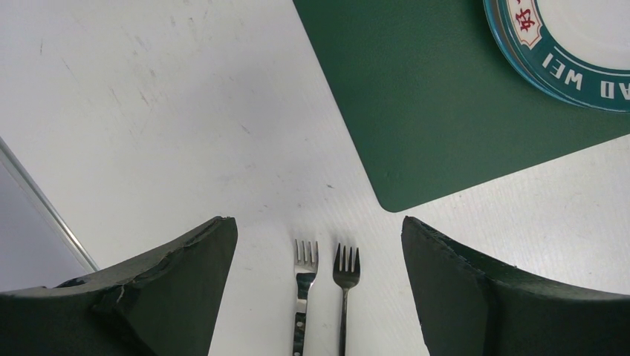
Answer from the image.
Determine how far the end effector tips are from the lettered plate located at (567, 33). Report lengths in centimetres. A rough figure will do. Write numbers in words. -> Twenty-two centimetres
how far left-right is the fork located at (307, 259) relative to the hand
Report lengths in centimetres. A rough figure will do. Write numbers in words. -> Left by one centimetre
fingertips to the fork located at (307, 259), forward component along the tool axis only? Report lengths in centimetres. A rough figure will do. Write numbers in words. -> Seven centimetres
